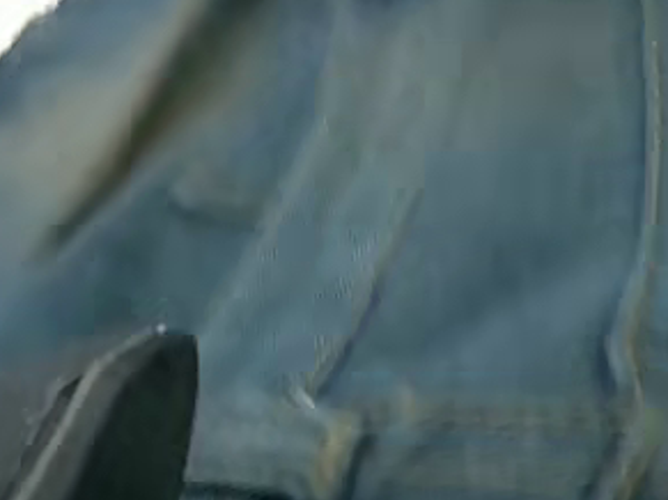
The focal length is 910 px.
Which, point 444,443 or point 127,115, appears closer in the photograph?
point 444,443

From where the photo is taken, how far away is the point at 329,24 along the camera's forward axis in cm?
23.4

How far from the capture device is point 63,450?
68 mm

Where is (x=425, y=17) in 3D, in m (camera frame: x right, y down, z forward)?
(0.021, -0.053, 0.214)

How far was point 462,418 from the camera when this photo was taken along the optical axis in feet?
0.436

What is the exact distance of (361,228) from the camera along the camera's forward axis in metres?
0.182

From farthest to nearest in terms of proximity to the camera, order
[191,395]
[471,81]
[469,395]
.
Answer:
[471,81]
[469,395]
[191,395]

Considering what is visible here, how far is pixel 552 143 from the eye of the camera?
0.559 ft

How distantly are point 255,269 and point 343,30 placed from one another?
0.241 feet

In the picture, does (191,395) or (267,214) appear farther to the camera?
(267,214)

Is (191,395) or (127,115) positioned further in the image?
(127,115)

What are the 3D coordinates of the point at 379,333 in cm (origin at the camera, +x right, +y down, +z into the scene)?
(0.8, 1.5, 15.8)

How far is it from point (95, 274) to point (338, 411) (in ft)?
0.304

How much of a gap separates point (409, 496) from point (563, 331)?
35 mm

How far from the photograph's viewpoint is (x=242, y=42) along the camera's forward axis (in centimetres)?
24.4

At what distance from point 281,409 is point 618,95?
0.276 ft

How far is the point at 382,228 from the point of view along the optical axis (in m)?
0.179

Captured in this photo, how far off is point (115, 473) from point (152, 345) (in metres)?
0.017

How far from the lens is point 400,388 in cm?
14.4

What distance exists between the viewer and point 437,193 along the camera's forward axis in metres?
0.178

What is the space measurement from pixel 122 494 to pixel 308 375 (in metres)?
0.081

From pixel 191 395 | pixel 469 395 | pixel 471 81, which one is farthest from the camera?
pixel 471 81

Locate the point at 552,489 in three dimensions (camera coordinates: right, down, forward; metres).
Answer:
(0.029, 0.032, 0.117)
